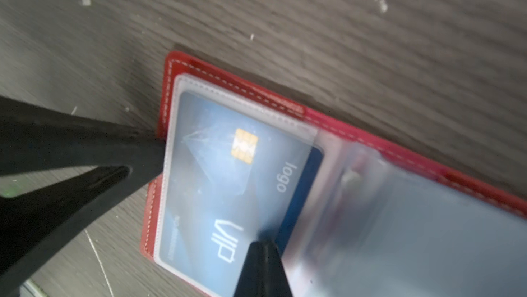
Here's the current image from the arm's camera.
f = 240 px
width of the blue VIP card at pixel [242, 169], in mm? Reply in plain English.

In reality, the blue VIP card at pixel [242, 169] is 56 mm wide.

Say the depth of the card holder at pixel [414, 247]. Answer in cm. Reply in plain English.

From the lens, the card holder at pixel [414, 247] is about 7.7 cm away.

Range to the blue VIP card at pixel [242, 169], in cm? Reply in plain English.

The blue VIP card at pixel [242, 169] lies at roughly 9.2 cm from the camera.

